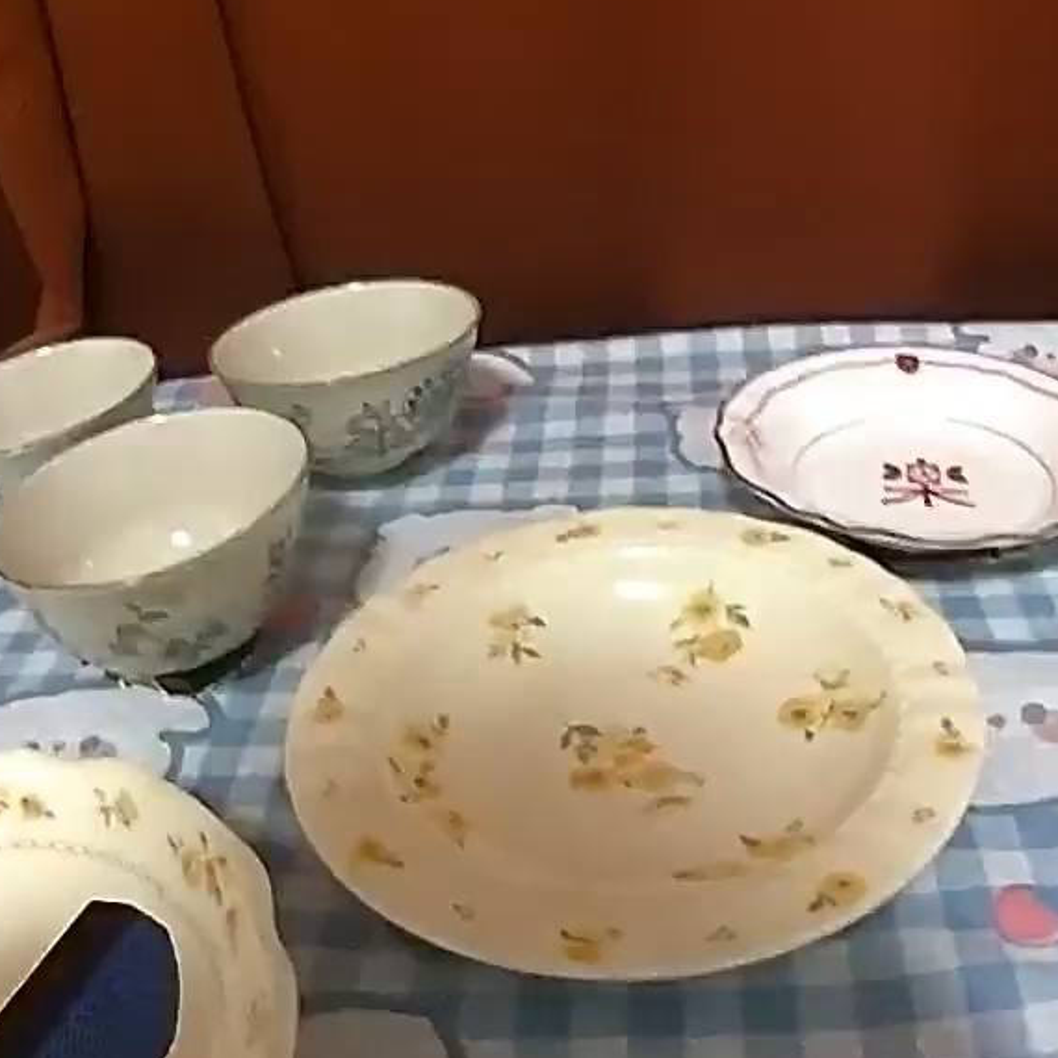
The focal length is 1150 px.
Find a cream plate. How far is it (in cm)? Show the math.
Pixel: (641, 737)
Endpoints: (286, 745), (982, 745)
Apparent span = 982 - 286 = 696 px
True span ≈ 20.1 cm
Distance from the camera = focal length × true span / apparent span = 1150 × 20.1 / 696 = 33.2 cm
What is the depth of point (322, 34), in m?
0.52
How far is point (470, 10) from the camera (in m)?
0.52
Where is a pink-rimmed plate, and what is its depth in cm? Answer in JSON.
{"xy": [951, 451], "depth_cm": 50.1}
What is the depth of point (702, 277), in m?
0.62
